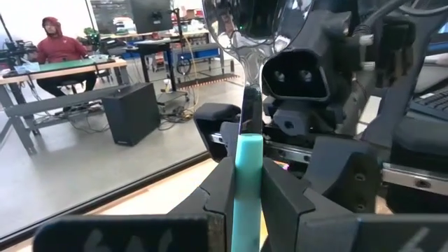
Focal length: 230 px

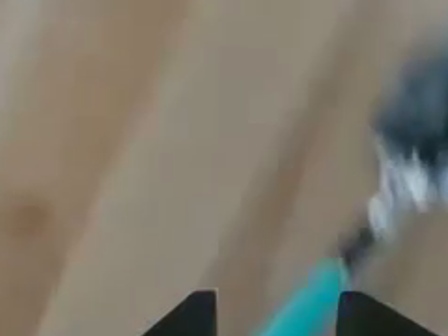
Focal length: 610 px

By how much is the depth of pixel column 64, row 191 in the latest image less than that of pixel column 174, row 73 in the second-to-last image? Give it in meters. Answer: 3.80 m
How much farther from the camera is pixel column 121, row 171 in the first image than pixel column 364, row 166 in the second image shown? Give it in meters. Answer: 2.02 m
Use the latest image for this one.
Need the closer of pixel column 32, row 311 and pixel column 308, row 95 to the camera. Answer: pixel column 308, row 95
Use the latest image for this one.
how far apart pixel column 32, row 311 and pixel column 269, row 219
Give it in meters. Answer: 0.09 m
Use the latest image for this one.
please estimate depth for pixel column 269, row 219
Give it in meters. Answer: 0.20 m
